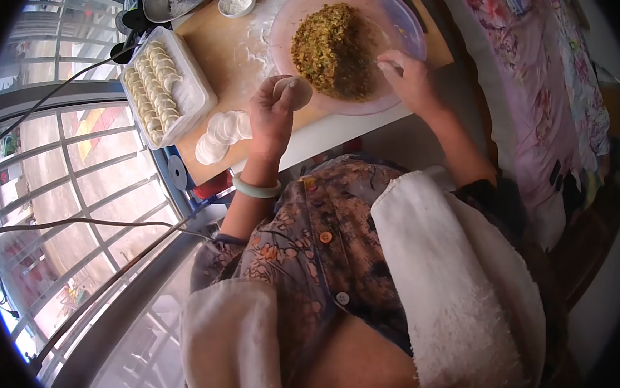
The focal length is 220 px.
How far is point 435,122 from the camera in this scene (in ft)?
0.897

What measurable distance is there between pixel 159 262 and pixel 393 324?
0.616 m

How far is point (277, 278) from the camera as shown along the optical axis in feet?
0.656

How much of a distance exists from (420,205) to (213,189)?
0.597 m

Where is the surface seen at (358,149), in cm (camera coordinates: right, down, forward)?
(27.2, -24.9, 118.9)

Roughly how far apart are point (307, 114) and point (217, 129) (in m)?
0.218

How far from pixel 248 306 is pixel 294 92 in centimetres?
27.9

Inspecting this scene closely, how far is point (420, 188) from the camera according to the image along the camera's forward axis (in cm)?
16.0

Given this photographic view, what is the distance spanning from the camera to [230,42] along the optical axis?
1.363 ft

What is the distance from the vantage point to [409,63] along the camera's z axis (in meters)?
0.248

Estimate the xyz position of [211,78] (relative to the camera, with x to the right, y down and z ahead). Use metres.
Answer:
(-0.246, -0.285, 0.454)

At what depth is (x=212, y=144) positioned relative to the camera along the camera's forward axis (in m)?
0.494

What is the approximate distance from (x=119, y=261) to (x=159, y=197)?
4.404ft

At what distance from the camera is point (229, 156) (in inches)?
20.30

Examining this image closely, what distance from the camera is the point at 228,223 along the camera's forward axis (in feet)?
1.053

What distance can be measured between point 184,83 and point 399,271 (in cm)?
53.8

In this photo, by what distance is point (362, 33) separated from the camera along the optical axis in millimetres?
385

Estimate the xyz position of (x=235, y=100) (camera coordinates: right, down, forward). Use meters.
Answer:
(-0.176, -0.220, 0.467)
